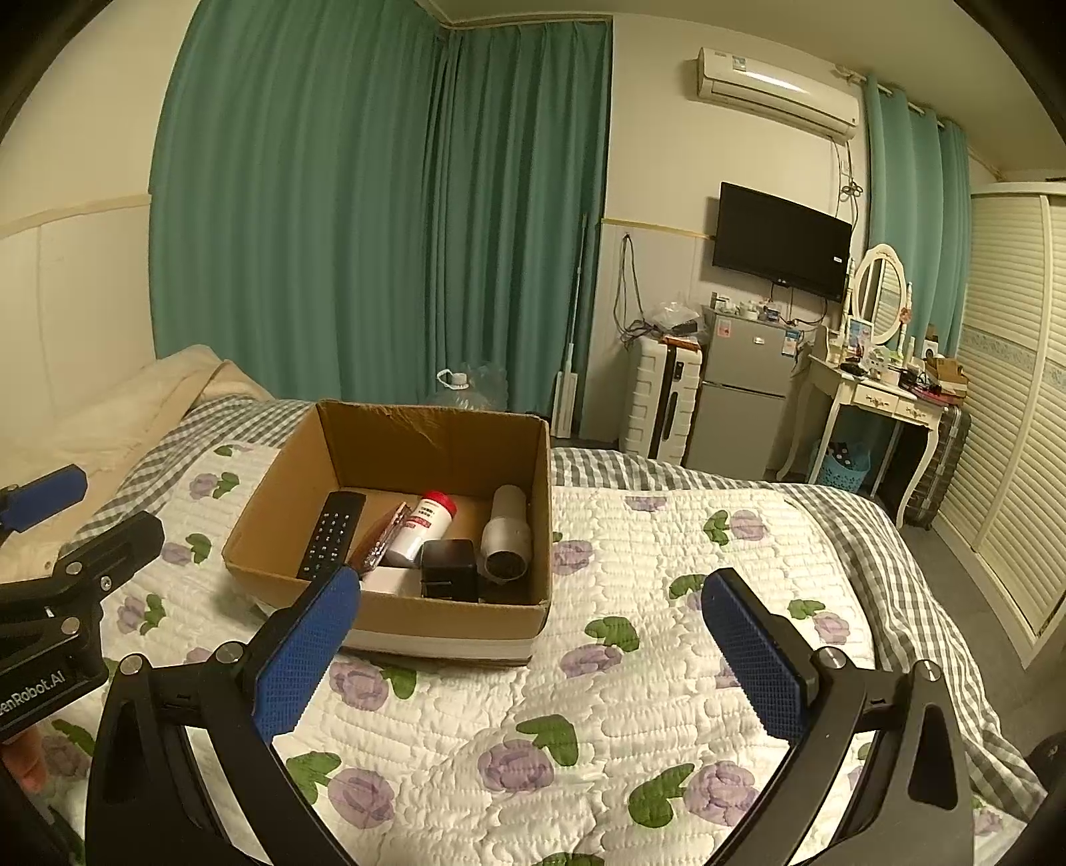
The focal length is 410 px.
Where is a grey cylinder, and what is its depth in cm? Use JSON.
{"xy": [507, 537], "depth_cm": 32.3}
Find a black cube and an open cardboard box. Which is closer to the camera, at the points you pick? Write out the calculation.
Black cube: at (450, 570), depth ≈ 28.2 cm
Open cardboard box: at (427, 437), depth ≈ 37.0 cm
Comparison: 28.2 < 37.0
Closer: black cube
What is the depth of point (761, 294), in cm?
169.8
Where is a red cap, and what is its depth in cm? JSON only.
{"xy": [441, 501], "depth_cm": 36.7}
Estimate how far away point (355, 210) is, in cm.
134.8
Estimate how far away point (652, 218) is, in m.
1.732
